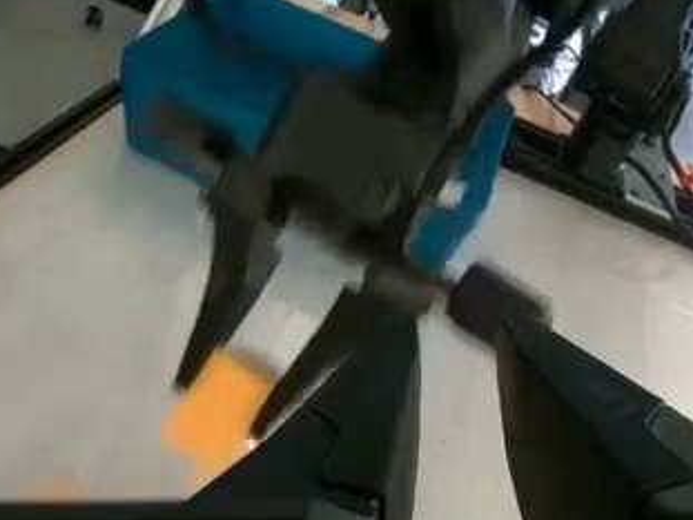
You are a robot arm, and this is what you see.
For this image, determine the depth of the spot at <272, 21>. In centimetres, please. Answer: approx. 59.8 cm
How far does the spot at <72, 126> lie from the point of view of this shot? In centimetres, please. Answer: approx. 50.8 cm
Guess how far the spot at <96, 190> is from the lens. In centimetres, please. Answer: approx. 46.7 cm
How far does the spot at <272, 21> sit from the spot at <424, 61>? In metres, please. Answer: approx. 0.379 m
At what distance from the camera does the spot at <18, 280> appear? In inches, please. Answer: approx. 15.8 in
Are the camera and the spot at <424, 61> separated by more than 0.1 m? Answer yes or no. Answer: yes
